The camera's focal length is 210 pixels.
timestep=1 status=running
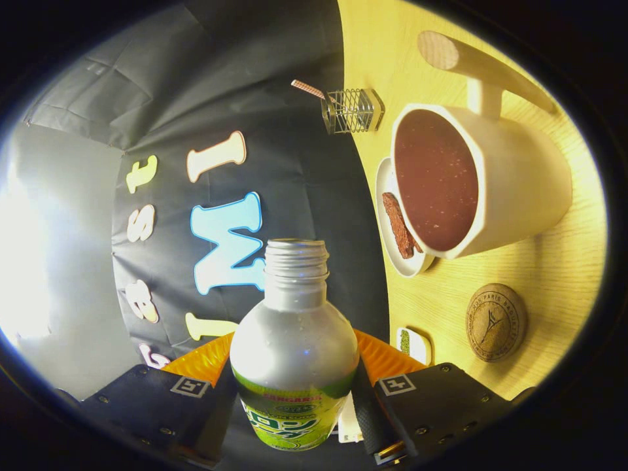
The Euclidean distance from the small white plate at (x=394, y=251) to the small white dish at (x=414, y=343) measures 17.3 centimetres.
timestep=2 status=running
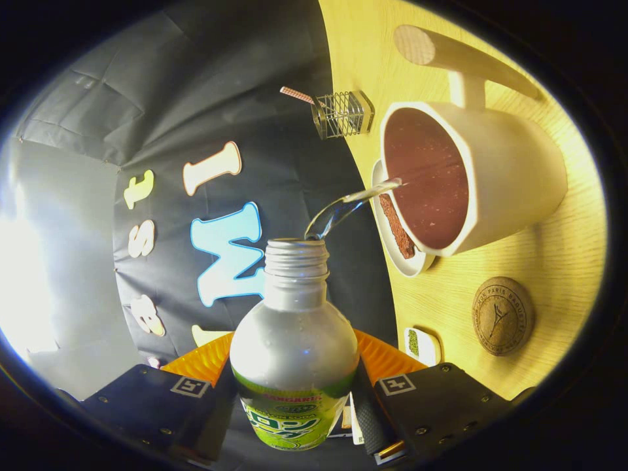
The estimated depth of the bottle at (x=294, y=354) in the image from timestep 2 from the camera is 7.5 centimetres.
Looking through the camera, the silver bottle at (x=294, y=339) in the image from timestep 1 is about 7.8 centimetres away.
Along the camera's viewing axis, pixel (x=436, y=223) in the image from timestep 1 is 9.4 centimetres out.
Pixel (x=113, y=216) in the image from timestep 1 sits 83.1 centimetres from the camera.
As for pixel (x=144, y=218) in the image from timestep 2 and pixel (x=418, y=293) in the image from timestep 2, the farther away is pixel (x=144, y=218) in the image from timestep 2.
